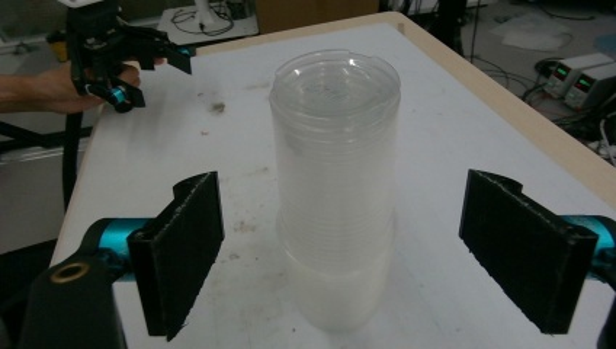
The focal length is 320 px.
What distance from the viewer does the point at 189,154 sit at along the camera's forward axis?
14.70 inches

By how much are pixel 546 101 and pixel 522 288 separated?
176.4 cm

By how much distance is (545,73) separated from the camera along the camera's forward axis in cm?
158.3

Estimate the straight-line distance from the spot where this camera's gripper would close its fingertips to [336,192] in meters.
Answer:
0.017

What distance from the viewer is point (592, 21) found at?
1946mm

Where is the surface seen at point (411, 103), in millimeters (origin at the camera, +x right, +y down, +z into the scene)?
(137, -93, 410)

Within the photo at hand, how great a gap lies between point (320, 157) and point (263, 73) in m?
0.413

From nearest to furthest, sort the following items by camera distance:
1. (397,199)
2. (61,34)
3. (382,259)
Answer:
1. (382,259)
2. (397,199)
3. (61,34)

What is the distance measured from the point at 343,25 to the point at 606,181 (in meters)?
0.492

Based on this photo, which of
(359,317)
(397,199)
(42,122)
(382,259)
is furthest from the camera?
(42,122)

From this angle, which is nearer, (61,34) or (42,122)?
(42,122)

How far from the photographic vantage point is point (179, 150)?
38.0 cm

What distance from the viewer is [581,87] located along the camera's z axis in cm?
131.8

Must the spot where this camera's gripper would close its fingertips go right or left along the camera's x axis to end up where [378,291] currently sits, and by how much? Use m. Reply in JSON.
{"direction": "right", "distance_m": 0.039}

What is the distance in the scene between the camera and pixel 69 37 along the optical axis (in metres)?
0.358

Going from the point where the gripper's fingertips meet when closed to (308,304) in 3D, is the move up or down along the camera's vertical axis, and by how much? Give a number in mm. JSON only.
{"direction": "down", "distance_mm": 78}

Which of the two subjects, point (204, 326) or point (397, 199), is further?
point (397, 199)

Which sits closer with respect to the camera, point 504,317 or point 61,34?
point 504,317

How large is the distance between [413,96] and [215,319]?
1.159 ft

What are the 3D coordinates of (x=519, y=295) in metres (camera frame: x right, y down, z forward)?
(0.052, 0.030, 0.077)

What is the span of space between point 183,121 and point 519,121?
44.0cm

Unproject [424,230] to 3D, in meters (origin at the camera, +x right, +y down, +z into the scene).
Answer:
(0.106, 0.049, 0.282)

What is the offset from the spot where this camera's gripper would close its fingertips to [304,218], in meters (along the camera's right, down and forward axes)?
(-0.010, 0.012, 0.031)

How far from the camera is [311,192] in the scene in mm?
131

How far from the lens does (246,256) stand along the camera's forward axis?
10.89 inches

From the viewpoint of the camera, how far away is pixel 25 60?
2092 mm

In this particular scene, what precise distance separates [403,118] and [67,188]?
508 mm
